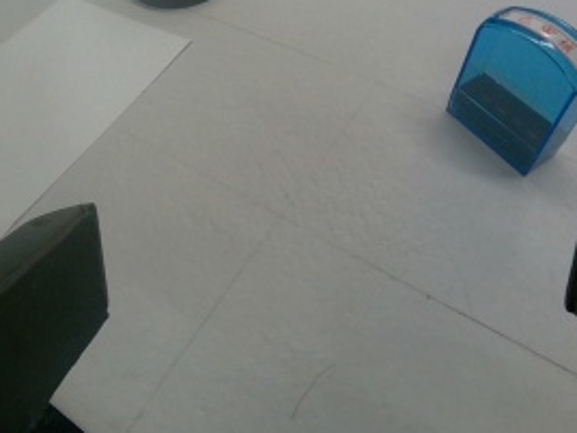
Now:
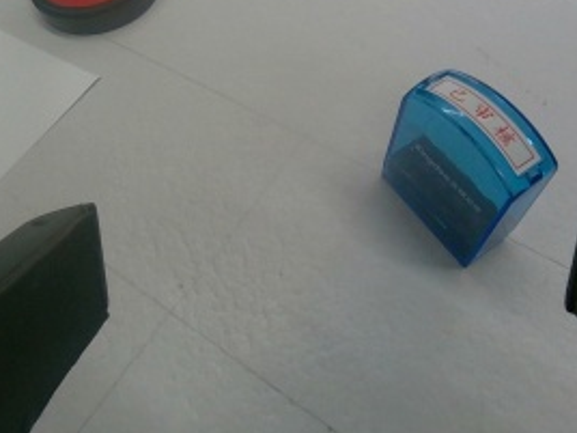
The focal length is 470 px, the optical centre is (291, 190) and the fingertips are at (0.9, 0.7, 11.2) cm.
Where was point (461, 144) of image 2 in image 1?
[530, 56]
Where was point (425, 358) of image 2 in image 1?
[500, 243]
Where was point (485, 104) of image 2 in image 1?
[548, 25]
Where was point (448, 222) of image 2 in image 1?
[509, 138]
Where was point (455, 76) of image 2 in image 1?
[520, 9]
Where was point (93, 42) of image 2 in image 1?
[181, 14]
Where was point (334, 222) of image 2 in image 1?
[411, 146]
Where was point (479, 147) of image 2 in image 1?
[547, 54]
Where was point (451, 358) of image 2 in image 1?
[521, 242]
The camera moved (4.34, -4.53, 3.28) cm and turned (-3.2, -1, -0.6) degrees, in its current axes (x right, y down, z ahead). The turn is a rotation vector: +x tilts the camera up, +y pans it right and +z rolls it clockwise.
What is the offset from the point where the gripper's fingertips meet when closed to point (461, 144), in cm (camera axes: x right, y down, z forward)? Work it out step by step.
In image 1: (530, 56)
Lens distortion: small
Without the rotation = (530, 56) rotated by (3.2, 1, 0.6) degrees = (546, 28)
Parallax in y = 28 - 144 = -116 px
Pixels from centre = 28 - 190 = -162 px
Depth = (focal length * move down - pixels from centre * move ahead) / parallax = (470 * (-4.53) - (-162) * 3.28) / (-116) = (-2129.1 - (-531.36)) / (-116) = -1597.74 / (-116) = 13.8 cm
Right of the camera = (x - centre x) * depth / focal length = (461 - 291) * 13.8 / 470 = 5.0 cm
Down from the camera = (y - centre y) * depth / focal length = (144 - 190) * 13.8 / 470 = -1.4 cm
Offset = (right, down, depth) - fingertips = (5.0, -1.4, 13.8) - (0.9, 0.7, 11.2) = (4.1, -2.1, 2.6) cm
Is that point where the fingertips would close? no
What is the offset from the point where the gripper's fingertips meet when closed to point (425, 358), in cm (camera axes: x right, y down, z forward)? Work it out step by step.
In image 1: (500, 243)
Lens distortion: small
Without the rotation = (500, 243) rotated by (3.2, 1, 0.6) degrees = (508, 219)
Parallax in y = 219 - 358 = -139 px
Pixels from centre = 219 - 190 = 29 px
Depth = (focal length * move down - pixels from centre * move ahead) / parallax = (470 * (-4.53) - 29 * 3.28) / (-139) = (-2129.1 - 95.12) / (-139) = -2224.22 / (-139) = 16.0 cm
Right of the camera = (x - centre x) * depth / focal length = (425 - 291) * 16.0 / 470 = 4.6 cm
Down from the camera = (y - centre y) * depth / focal length = (358 - 190) * 16.0 / 470 = 5.7 cm
Offset = (right, down, depth) - fingertips = (4.6, 5.7, 16.0) - (0.9, 0.7, 11.2) = (3.7, 5.0, 4.8) cm
Is that point where the fingertips would close? no
